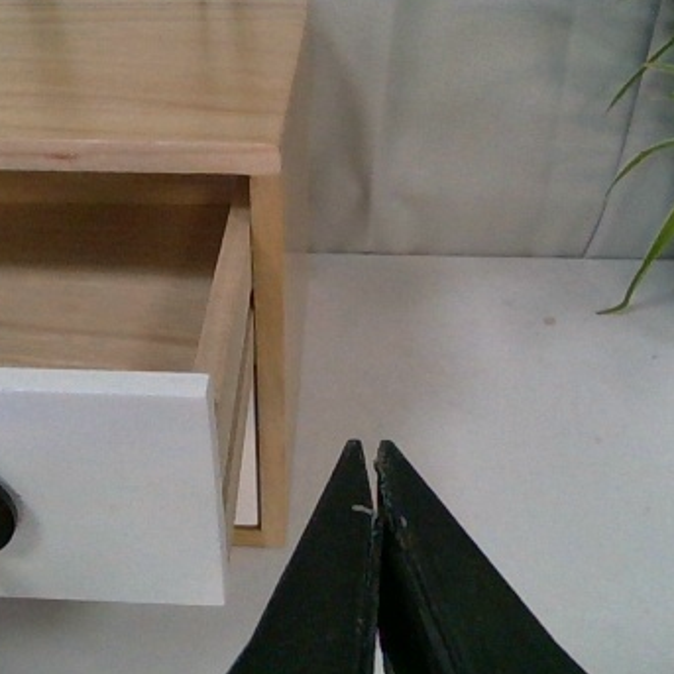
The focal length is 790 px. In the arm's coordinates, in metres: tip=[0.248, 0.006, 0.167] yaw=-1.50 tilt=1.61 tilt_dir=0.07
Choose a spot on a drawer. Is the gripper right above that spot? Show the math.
Drawer: pixel (50, 462)
Where the gripper would land: below the picture
Gap right in the picture ≈ -0.065 m
Gap up in the picture ≈ 0.069 m
Picture right, in the arm's axes = (cos(yaw), sin(yaw)) = (cos(-1.50), sin(-1.50)) = (0.071, -0.997)
Picture up, in the arm's axes = (-sin(yaw), cos(yaw)) = (0.997, 0.071)
Move = gap right · picture right + gap up · picture up = -0.065 · (0.071, -0.997) + 0.069 · (0.997, 0.071) = (0.064, 0.070) m
New position = tip + move = (0.248, 0.006) + (0.064, 0.070) = (0.312, 0.076) m
Length of the move = √(0.064² + 0.070²) = 0.095 m
Lined up (within 0.02 m)? 0.095 ≥ 0.02, so no
